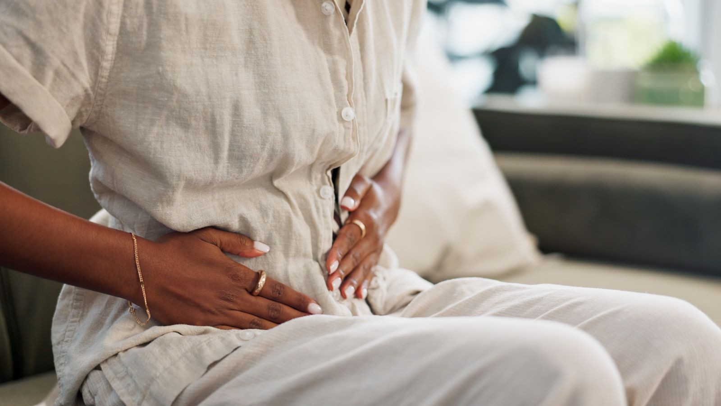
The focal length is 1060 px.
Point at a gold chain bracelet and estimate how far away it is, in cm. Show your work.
Location: (141, 287)
Opposite edges: (134, 234), (141, 326)
Size in pixels = √((141 - 134)² + (326 - 234)²) = 92 px
Real size ≈ 7.9 cm
Depth = focal length × real size / size in pixels = 1060 × 7.9 / 92 = 91.0 cm
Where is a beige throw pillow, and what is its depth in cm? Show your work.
Location: (454, 191)
Opposite edges: (424, 42), (474, 276)
Size in pixels = √((474 - 424)² + (276 - 42)²) = 239 px
Real size ≈ 33.3 cm
Depth = focal length × real size / size in pixels = 1060 × 33.3 / 239 = 147.7 cm
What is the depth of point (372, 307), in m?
1.004
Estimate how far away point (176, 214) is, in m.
0.876
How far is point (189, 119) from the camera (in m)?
0.861
